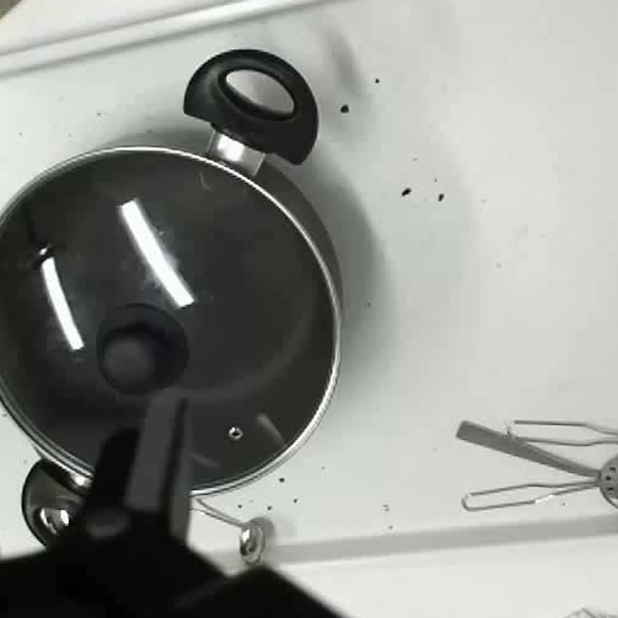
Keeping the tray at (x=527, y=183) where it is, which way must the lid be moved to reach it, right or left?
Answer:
right
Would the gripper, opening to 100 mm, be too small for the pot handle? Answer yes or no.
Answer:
no
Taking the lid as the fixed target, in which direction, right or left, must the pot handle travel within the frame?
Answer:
left
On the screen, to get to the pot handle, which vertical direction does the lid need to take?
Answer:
up
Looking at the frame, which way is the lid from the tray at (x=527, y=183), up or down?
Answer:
down
